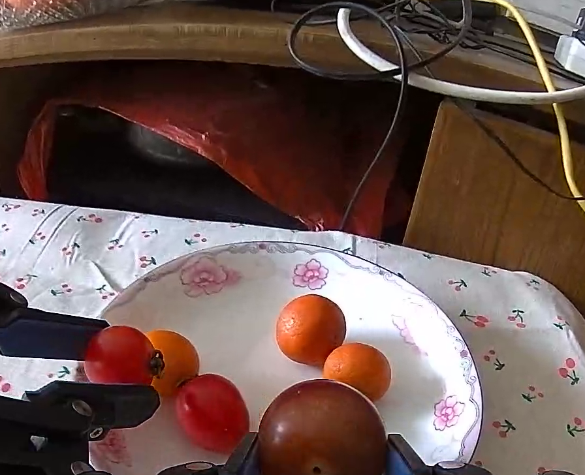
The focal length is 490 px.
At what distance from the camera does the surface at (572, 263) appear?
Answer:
29.4 cm.
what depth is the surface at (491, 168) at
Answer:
29.1 cm.
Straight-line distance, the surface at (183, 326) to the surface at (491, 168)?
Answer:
21.0 cm.
